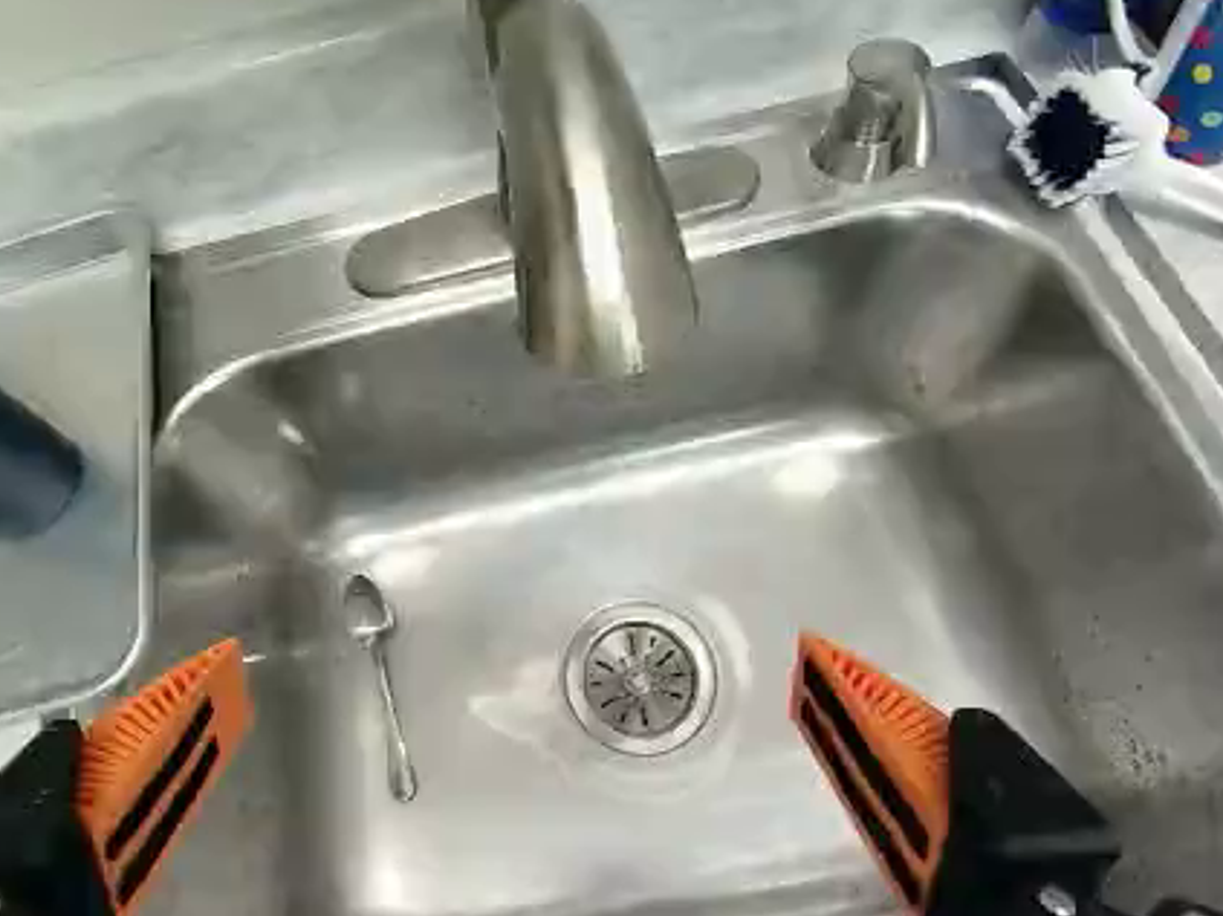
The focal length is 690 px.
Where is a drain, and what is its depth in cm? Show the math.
Position in the image: (637, 666)
Opposite edges: (565, 679), (715, 679)
Apparent span = 715 - 565 = 150 px
Real span ≈ 11.3 cm
Distance from the camera = focal length * real span / apparent span = 690 * 11.3 / 150 = 52.0 cm
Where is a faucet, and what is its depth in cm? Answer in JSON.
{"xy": [585, 203], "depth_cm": 18.1}
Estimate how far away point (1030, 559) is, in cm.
45.0
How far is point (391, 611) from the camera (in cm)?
55.6
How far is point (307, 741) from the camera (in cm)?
50.7
